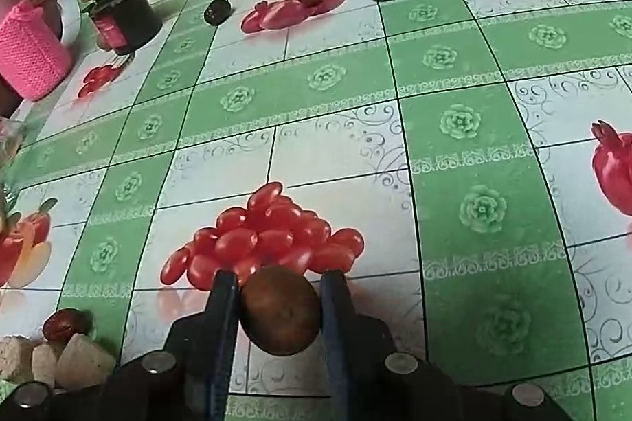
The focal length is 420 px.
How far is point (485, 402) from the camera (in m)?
0.067
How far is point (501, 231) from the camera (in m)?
0.145
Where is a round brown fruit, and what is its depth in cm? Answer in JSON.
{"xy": [282, 318], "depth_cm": 10.9}
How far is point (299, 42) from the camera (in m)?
0.278
